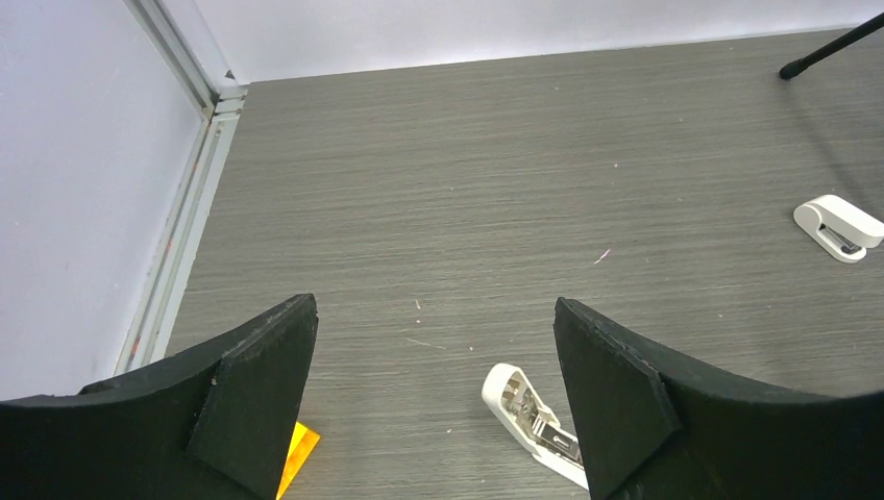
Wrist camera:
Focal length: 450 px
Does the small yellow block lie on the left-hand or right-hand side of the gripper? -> Left.
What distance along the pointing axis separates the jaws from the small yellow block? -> 3.2 cm.
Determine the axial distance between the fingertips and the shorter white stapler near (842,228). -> 19.1 cm.
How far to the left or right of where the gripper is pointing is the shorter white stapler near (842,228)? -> Right by 36.6 cm.
